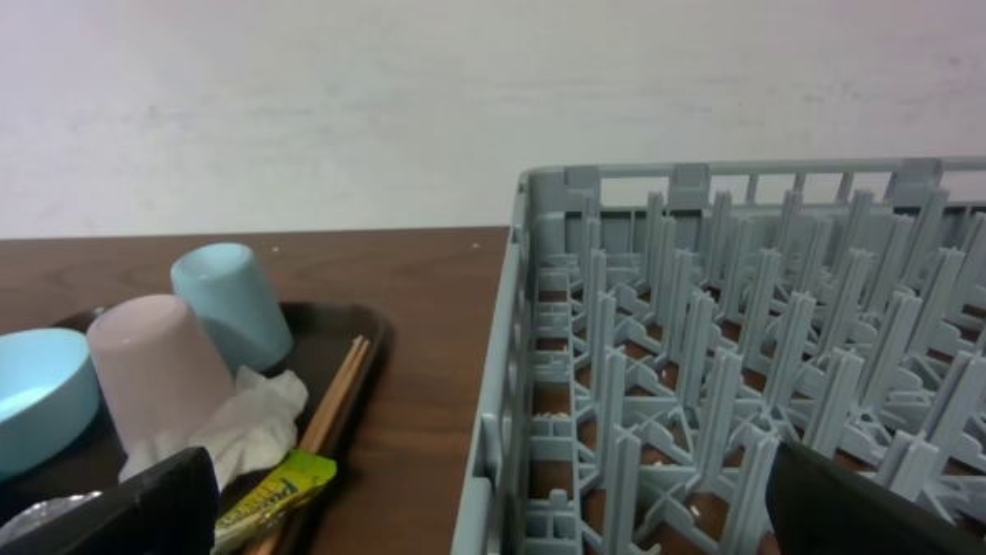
Prompt: Reading the image from its top edge downward, does the light-blue cup seen at (220, 279) come after the pale pink cup seen at (164, 377)?
[A] no
[B] yes
Response: [A] no

Prompt: Taking image rows numbered from the bottom, is the row of the pale pink cup seen at (164, 377) minus the row of the light-blue cup seen at (220, 279) positive or negative?
[A] positive
[B] negative
Response: [B] negative

Prompt: The light-blue bowl seen at (10, 390) gets reached by a sideways scan starting at the image centre if the scan goes which way, right or left?
[A] left
[B] right
Response: [A] left

